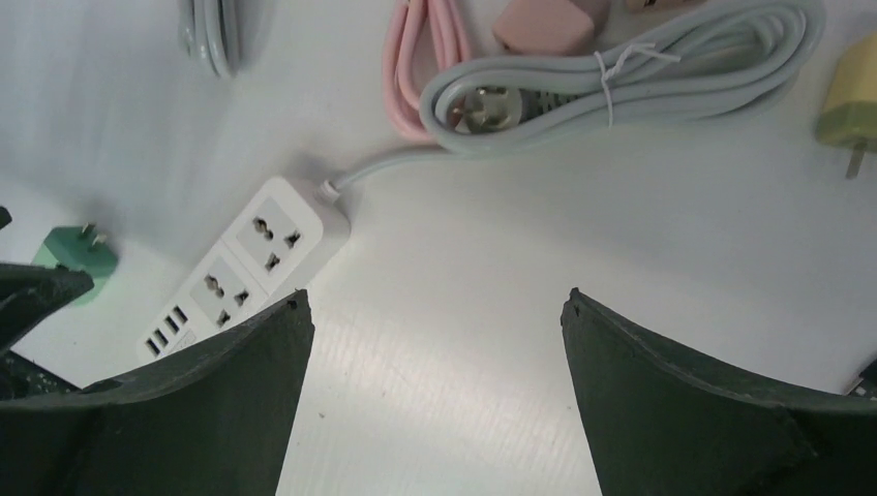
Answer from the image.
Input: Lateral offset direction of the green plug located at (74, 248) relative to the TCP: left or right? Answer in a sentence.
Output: Compared with the jaws, the green plug located at (74, 248) is off to the left.
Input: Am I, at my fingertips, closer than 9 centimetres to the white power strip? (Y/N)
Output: N.
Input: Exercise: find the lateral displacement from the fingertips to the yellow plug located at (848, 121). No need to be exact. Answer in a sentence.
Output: The arm's lateral step to align the jaws with the yellow plug located at (848, 121) is 18 centimetres right.
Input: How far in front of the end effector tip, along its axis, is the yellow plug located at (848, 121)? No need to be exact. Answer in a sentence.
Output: The approach depth from the fingertips to the yellow plug located at (848, 121) is about 8 centimetres.
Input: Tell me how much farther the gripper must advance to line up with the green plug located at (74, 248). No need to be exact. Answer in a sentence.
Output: The forward offset of the green plug located at (74, 248) from the gripper's fingertips along the tool axis is 11 centimetres.
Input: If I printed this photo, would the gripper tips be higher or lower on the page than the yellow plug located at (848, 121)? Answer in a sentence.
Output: The gripper tips are lower in the photo.
